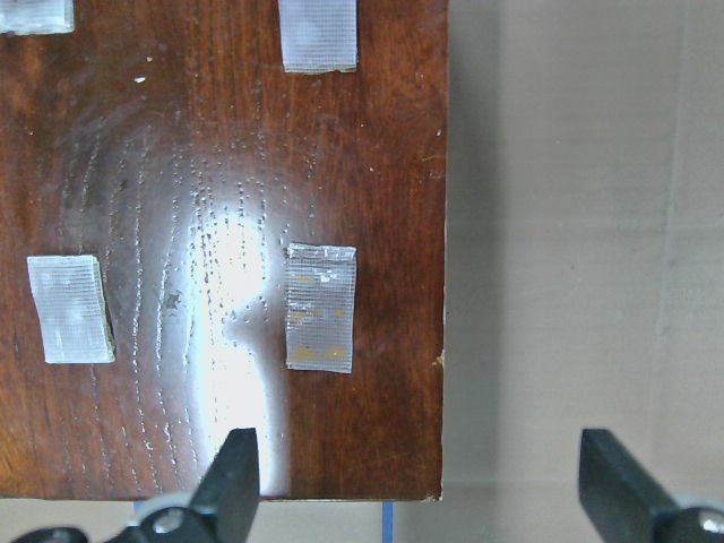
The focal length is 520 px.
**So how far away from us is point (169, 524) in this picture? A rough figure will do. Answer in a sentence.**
The distance between the lens and point (169, 524) is 10 cm.

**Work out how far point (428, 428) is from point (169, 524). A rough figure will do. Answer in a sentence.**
The distance separating point (428, 428) and point (169, 524) is roughly 17 cm.

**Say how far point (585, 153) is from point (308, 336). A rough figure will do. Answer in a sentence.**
The estimated distance from point (308, 336) to point (585, 153) is 30 cm.

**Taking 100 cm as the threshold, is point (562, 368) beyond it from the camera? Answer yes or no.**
No

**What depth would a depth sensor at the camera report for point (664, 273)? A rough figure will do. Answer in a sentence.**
In camera coordinates, point (664, 273) has a depth of 44 cm.

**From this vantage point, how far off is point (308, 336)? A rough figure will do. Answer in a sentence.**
The z-distance from the camera to point (308, 336) is 24 cm.

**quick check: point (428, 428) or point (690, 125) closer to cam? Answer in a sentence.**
Between point (690, 125) and point (428, 428), the nearer to the camera turns out to be point (428, 428).

